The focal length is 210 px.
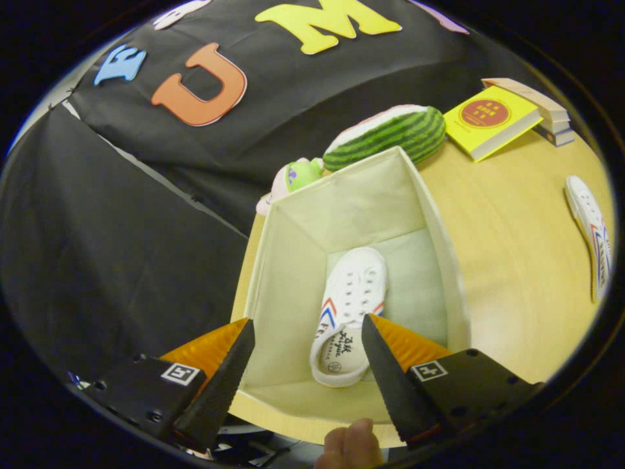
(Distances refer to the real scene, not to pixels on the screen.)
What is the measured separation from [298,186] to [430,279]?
13.06 inches

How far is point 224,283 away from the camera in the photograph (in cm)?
77.5

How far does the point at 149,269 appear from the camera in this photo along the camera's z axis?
0.546 metres

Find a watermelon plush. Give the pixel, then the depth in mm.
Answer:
(398, 133), 321 mm

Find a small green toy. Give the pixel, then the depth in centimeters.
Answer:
(300,174), 44.4 centimeters

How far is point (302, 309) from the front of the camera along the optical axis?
0.259 metres

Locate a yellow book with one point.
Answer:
(489, 121)

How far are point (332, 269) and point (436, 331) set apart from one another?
201 millimetres

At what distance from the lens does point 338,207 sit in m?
0.275

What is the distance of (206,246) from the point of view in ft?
2.547

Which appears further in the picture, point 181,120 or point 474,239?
point 181,120

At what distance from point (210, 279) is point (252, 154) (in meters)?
0.556

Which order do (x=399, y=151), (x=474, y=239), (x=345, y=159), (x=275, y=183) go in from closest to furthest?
1. (x=399, y=151)
2. (x=474, y=239)
3. (x=345, y=159)
4. (x=275, y=183)

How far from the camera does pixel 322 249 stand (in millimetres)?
355

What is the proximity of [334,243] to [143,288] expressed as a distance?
2.118 ft

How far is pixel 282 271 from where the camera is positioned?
24.9 cm

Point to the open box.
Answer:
[443,261]

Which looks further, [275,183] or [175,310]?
[175,310]

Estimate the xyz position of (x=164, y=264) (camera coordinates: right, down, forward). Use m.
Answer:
(-0.522, 0.122, 0.598)

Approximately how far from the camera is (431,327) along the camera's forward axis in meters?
0.201

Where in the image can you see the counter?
(508, 247)

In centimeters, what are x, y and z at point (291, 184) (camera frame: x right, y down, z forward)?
(-4.4, -12.5, 44.5)
